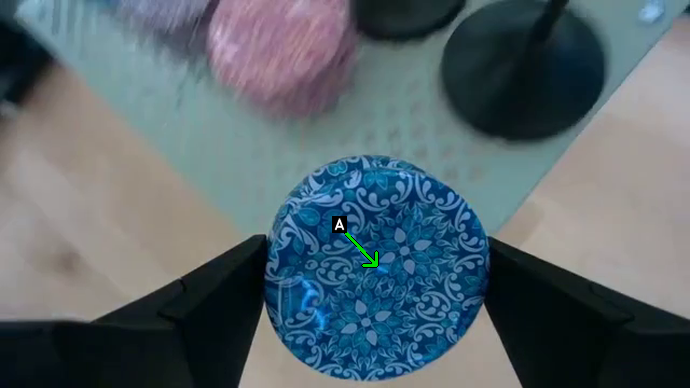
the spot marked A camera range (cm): 9
